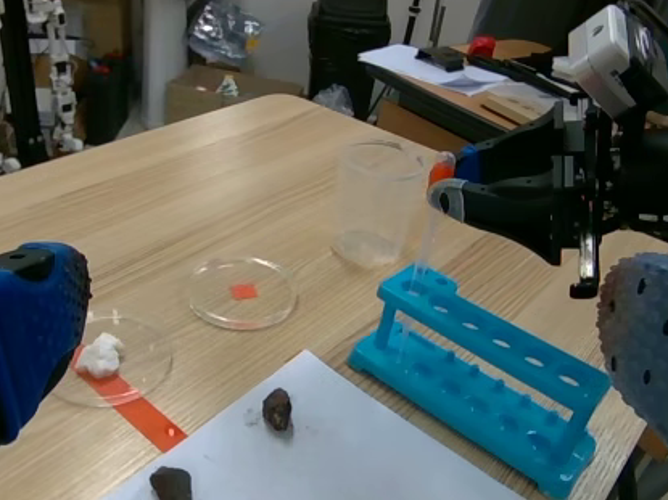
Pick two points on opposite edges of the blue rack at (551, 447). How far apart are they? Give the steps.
True span ≈ 15.6 cm
Edges: (382, 317), (594, 446)
Apparent span = √((594 - 382)² + (446 - 317)²) = 248 px
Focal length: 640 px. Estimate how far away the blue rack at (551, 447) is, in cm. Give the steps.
Distance from the camera = focal length · true span / apparent span = 640 · 15.6 / 248 = 40.3 cm
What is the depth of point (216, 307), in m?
0.502
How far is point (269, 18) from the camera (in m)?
2.595
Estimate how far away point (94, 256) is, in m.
0.541
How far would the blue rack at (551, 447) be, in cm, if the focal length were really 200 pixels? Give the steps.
Distance from the camera = focal length · true span / apparent span = 200 · 15.6 / 248 = 12.6 cm
